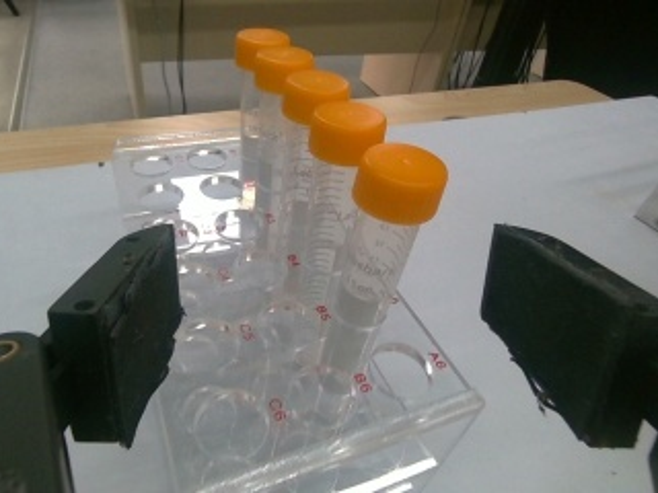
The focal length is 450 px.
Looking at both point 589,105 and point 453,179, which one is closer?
point 453,179

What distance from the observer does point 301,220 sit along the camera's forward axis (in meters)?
0.16

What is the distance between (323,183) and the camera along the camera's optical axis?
0.13m

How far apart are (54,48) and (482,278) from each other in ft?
8.66

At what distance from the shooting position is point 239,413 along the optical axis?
0.11 meters

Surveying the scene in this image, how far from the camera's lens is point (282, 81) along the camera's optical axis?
14.8cm

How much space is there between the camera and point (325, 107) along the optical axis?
12.4cm

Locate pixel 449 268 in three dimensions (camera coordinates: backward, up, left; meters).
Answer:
(-0.268, -0.013, -0.069)

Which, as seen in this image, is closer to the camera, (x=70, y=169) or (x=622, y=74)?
(x=70, y=169)

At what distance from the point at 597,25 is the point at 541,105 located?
901 millimetres

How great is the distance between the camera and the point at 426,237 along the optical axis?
288 mm

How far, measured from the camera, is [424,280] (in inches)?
10.10

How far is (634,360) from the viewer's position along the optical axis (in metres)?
0.07

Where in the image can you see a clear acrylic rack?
[303, 409]

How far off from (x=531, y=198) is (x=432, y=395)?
26.2 centimetres

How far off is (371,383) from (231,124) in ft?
1.11

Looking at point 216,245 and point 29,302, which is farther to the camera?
point 29,302

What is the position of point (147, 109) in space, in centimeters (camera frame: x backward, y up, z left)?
(-150.6, 48.2, 64.0)
